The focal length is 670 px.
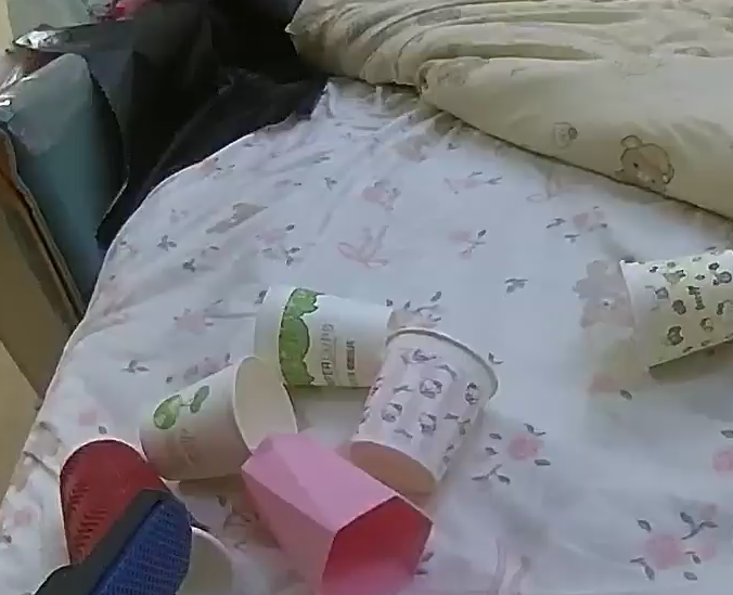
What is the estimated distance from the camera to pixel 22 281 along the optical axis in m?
0.910

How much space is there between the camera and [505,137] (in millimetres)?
668

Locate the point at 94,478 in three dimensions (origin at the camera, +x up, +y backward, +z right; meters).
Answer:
(-0.097, -0.337, -0.151)

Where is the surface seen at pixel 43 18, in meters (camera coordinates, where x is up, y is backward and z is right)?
(0.519, -1.085, -0.628)

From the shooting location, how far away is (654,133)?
1.624ft

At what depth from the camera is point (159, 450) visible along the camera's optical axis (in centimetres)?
38.4

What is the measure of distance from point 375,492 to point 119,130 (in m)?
0.565

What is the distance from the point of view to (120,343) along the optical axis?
535mm

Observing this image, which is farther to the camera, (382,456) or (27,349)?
(27,349)

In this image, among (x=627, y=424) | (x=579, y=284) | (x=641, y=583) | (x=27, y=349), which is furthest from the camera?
(x=27, y=349)

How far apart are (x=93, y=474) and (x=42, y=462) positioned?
128 mm

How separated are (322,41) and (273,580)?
2.942 feet

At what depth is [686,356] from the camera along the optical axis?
36.5 centimetres

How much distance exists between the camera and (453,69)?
730 mm

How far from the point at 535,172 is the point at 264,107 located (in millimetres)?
499

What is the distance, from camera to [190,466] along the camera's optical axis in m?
0.380

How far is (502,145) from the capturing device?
0.681 m

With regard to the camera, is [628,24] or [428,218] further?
[628,24]

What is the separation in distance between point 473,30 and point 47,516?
676 mm

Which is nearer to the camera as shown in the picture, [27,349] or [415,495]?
[415,495]

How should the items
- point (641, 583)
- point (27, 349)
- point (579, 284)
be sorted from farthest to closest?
point (27, 349)
point (579, 284)
point (641, 583)

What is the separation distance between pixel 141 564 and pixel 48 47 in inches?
34.57

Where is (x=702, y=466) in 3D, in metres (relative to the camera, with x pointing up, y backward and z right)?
(-0.092, -0.317, 0.177)
